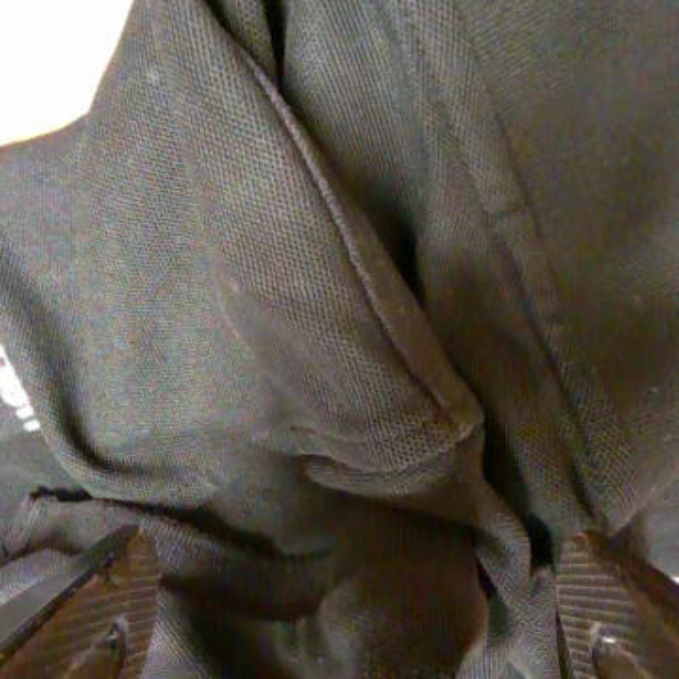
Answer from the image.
### Tell me the horizontal and vertical moves to align the end effector with the garment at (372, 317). Give it in millimetres. Format: JSON Positive means left and up.
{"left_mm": -3, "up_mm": 28}

### Would moving the gripper 10mm in its pointing direction leave it still before the garment? Format: JSON
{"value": true}

